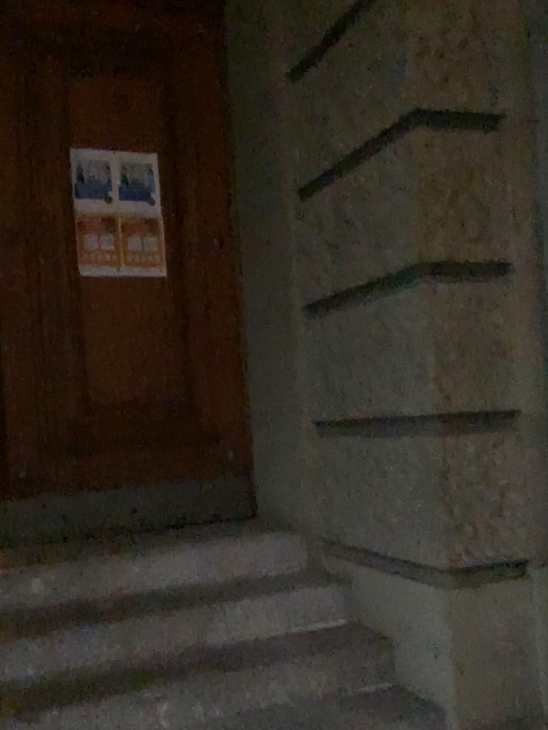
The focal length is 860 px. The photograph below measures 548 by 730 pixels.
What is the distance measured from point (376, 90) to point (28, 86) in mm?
1814

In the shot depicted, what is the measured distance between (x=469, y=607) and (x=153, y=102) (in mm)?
2851

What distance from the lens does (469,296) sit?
2.91 meters

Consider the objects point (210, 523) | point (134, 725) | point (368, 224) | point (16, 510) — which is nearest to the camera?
point (134, 725)

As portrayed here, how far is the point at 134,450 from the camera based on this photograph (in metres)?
4.11

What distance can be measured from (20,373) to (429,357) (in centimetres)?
201

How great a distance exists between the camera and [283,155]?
3.86 metres

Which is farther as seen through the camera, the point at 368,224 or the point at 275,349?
the point at 275,349

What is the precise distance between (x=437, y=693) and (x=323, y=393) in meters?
1.26

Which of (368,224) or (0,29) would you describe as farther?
(0,29)

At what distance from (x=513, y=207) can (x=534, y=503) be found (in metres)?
1.03

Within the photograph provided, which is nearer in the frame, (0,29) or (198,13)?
(0,29)

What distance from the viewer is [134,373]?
13.6ft

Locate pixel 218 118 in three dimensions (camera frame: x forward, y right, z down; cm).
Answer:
(436, -28, -124)

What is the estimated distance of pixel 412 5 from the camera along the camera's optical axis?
3.00 metres

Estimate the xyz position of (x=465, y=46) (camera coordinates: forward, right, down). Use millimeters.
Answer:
(2956, 656, -1091)

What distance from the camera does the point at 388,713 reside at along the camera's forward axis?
2863 millimetres

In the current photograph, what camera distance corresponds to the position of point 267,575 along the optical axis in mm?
3454

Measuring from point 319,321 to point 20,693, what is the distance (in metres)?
1.79

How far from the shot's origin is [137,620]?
316cm

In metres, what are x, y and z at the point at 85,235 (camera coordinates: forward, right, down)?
(4.10, -0.89, -0.61)

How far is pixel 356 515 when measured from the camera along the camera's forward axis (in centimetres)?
333

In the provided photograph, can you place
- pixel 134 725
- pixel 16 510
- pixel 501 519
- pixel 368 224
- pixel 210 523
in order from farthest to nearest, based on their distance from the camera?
pixel 210 523, pixel 16 510, pixel 368 224, pixel 501 519, pixel 134 725
